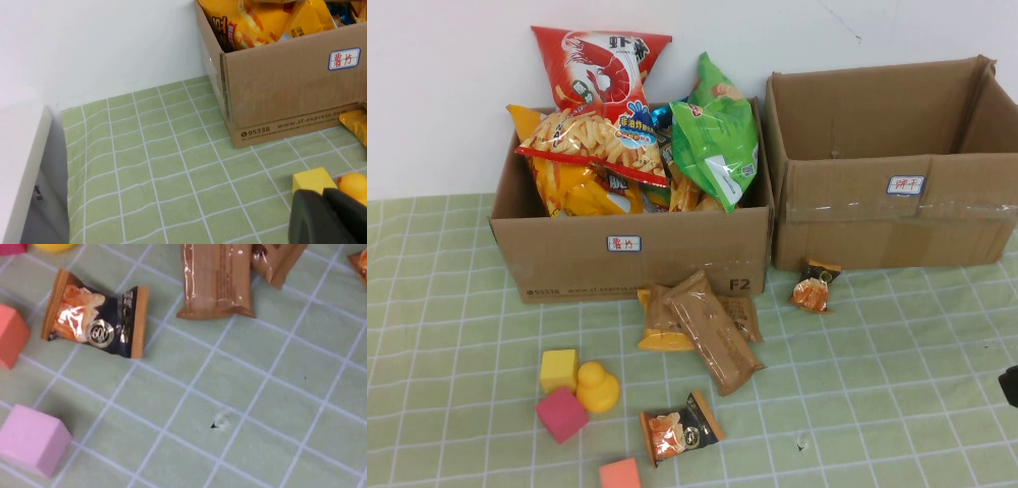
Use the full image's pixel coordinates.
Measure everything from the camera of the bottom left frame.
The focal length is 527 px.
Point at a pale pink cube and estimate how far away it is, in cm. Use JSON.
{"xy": [31, 439], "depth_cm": 36.4}
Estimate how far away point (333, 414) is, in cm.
40.6
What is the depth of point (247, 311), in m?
0.434
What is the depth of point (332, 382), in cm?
41.6
